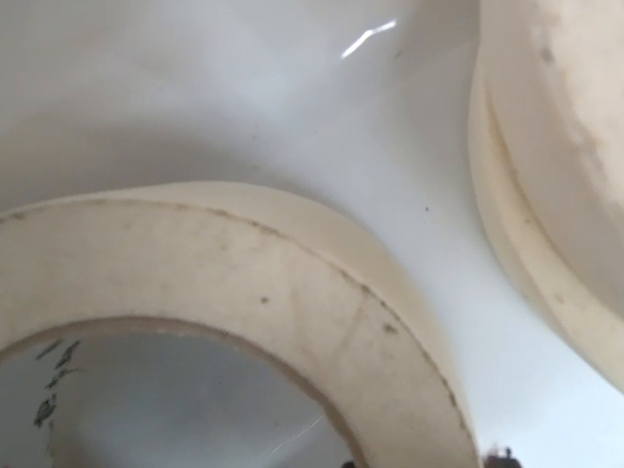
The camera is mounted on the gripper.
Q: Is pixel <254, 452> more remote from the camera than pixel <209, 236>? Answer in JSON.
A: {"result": true}
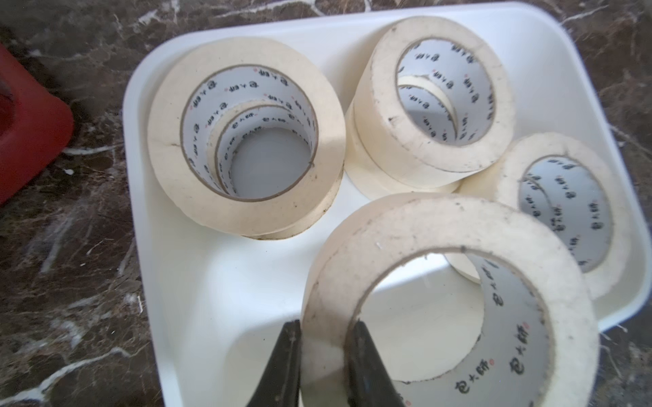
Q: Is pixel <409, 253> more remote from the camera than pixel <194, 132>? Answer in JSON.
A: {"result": false}
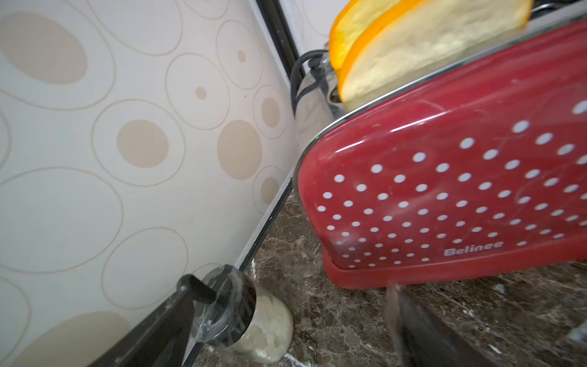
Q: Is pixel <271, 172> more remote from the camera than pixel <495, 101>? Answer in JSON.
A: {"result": true}
